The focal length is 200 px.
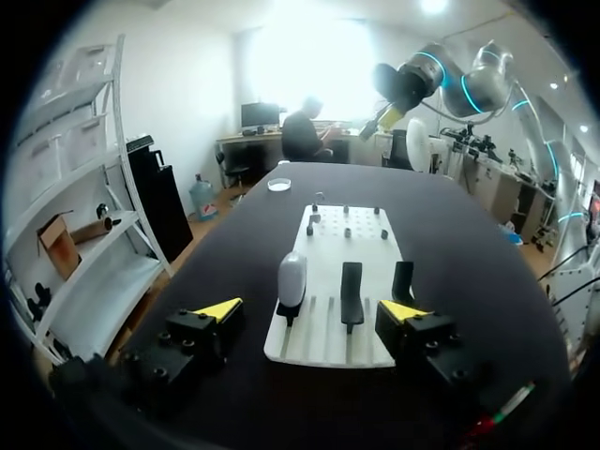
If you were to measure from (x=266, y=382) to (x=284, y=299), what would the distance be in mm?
83

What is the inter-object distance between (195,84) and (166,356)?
2.573 metres

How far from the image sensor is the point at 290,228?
343 mm

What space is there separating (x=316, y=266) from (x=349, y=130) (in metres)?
2.264

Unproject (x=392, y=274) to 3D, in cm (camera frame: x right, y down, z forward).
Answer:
(10.7, 5.8, 23.4)

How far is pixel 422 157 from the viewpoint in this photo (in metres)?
1.004

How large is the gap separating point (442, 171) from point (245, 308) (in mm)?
2903

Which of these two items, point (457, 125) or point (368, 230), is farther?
point (457, 125)

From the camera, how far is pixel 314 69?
2.073m

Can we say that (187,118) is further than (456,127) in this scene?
No

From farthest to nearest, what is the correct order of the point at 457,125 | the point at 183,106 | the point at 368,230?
the point at 457,125
the point at 183,106
the point at 368,230

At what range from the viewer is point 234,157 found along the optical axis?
258.3 centimetres

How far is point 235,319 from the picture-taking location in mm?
92

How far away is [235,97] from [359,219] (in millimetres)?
2998

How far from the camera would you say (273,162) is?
106.18 inches

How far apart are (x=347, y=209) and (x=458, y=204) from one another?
1.112ft

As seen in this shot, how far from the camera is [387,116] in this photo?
0.844 ft

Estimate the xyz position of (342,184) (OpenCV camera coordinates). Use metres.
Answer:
(0.091, -0.122, 0.520)

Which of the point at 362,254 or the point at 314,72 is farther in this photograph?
the point at 314,72

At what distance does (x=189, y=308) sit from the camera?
7.79 inches

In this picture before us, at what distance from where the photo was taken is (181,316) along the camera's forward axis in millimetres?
67

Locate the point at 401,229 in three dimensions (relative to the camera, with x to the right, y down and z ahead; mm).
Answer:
(167, 0, 328)

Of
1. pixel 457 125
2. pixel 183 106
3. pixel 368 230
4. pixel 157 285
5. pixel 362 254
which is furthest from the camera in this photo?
pixel 457 125
